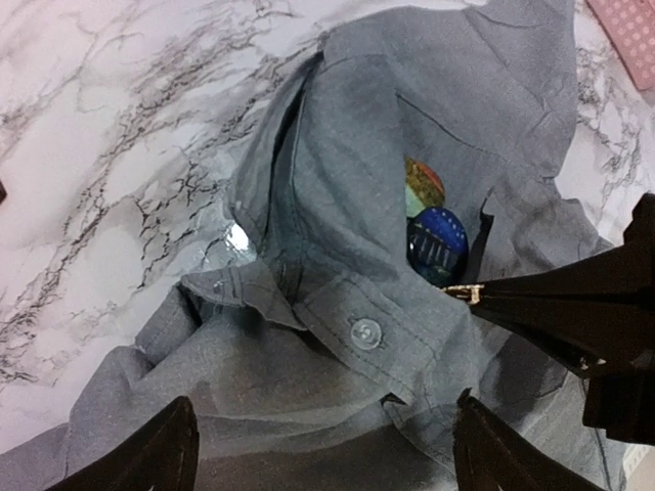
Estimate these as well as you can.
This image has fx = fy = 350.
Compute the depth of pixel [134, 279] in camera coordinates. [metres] 0.182 meters
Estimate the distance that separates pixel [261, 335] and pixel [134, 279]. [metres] 0.101 meters
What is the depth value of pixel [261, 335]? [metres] 0.132 meters
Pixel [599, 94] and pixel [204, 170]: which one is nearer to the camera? Pixel [204, 170]
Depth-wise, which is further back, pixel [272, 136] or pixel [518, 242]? Pixel [518, 242]
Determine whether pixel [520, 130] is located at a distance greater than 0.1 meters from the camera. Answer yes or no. Yes
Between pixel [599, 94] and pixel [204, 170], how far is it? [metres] 0.383 meters
